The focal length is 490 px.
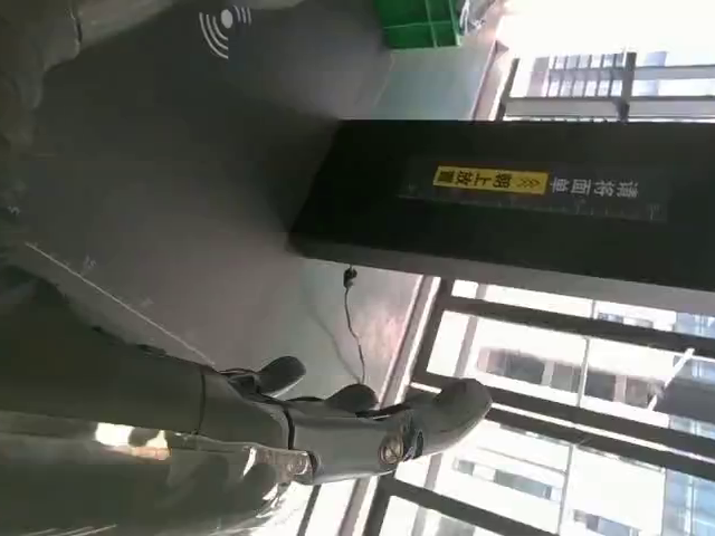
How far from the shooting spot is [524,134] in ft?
1.288

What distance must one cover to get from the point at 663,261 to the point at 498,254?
10.4 centimetres

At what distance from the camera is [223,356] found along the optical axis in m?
0.382

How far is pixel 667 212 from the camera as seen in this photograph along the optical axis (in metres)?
0.321

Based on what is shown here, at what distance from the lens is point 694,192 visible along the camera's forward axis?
32.0 cm

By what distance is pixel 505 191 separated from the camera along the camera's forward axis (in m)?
0.375

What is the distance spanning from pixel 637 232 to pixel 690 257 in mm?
35

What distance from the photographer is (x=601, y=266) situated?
32.3 cm

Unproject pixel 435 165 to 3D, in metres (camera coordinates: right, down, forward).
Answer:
(0.066, -0.087, 0.411)

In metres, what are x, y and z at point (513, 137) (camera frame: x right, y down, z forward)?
(0.128, -0.107, 0.395)

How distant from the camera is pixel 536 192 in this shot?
1.196 feet

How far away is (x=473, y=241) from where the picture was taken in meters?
0.367

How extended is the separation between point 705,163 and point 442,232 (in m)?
0.184

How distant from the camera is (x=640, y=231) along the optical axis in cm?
32.2

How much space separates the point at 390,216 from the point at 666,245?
0.200 meters

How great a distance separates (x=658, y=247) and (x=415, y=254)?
0.167 m

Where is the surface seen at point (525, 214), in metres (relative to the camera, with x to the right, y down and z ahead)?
(0.126, -0.040, 0.360)

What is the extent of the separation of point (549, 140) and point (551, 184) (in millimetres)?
44
